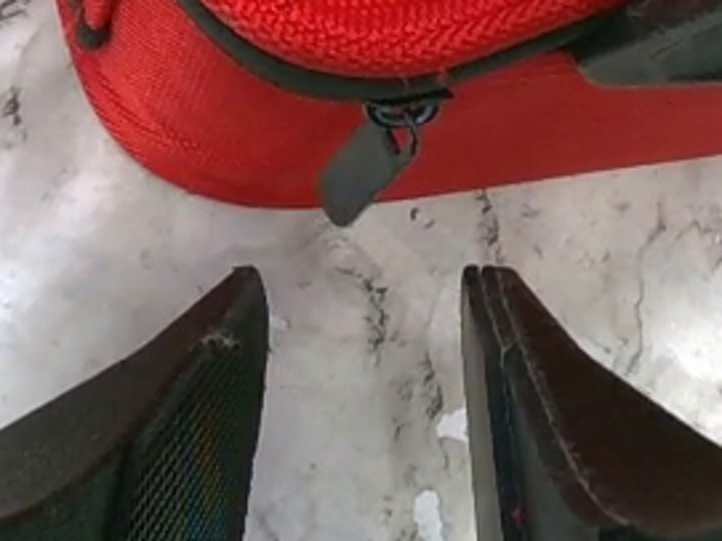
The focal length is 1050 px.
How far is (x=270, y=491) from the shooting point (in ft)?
0.686

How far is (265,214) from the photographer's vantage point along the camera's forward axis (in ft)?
0.721

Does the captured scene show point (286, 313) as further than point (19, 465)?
Yes

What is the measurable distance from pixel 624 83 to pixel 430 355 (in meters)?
0.087

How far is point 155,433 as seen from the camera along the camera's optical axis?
91mm

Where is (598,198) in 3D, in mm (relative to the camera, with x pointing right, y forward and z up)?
(57, 248, 17)

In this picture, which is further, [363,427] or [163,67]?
[363,427]

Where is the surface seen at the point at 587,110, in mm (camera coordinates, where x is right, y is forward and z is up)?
(44, 198, 31)

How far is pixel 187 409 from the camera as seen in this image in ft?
0.323

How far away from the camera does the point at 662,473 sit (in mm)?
77

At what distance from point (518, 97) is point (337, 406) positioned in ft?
0.248

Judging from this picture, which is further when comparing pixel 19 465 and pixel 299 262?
pixel 299 262

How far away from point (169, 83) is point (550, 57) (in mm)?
60

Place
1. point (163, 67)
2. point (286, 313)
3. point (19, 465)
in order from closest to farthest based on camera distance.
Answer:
point (19, 465) < point (163, 67) < point (286, 313)

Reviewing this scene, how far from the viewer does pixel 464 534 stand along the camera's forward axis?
221 mm

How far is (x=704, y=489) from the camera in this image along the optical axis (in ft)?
0.242

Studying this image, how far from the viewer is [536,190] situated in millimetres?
243

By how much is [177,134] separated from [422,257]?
6.9cm

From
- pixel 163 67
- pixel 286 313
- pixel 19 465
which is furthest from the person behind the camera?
pixel 286 313

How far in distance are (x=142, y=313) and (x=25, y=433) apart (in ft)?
0.383

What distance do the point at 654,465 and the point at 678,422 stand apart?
0.041 ft

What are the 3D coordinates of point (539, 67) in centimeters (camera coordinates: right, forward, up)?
(2.9, 16.4, 3.2)

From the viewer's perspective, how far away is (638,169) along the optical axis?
25.4 cm
